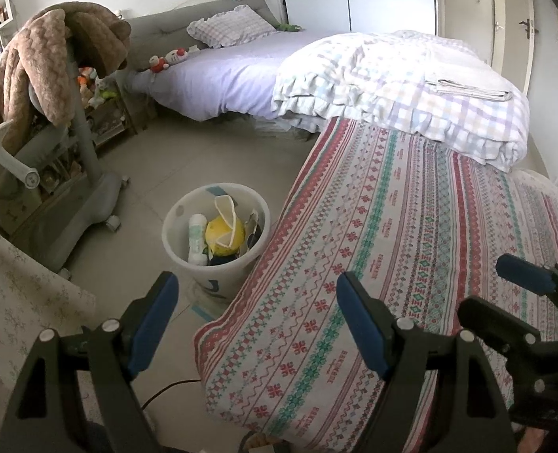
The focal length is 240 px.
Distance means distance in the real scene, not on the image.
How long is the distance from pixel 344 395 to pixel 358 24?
2.69m

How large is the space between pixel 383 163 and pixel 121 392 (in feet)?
1.59

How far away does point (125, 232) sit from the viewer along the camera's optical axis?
78.7cm

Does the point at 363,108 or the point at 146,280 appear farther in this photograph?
the point at 146,280

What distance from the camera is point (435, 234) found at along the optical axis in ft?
1.05

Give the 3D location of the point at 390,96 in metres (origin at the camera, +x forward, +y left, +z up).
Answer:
(0.444, -0.255, 0.282)

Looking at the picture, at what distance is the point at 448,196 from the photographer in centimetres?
36.6

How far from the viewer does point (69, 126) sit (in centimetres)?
64.1

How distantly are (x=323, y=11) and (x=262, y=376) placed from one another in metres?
2.88

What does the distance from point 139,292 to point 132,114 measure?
1332 millimetres

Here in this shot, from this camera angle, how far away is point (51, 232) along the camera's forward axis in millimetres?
698

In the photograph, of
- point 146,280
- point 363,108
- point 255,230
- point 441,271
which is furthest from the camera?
point 146,280

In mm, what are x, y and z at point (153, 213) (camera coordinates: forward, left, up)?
(842, 480, 47)

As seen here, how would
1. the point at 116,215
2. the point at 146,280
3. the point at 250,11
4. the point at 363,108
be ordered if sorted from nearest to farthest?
1. the point at 363,108
2. the point at 146,280
3. the point at 116,215
4. the point at 250,11

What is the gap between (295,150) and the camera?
1004mm

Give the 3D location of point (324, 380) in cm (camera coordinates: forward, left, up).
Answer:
(21.7, -5.2, -16.3)

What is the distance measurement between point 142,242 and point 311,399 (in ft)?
2.48

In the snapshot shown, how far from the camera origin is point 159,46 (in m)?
1.11

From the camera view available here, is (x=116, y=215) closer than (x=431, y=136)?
No

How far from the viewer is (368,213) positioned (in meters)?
0.36

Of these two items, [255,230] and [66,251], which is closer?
[255,230]

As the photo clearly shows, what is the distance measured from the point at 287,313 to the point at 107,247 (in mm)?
800

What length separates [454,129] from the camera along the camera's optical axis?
0.38 m
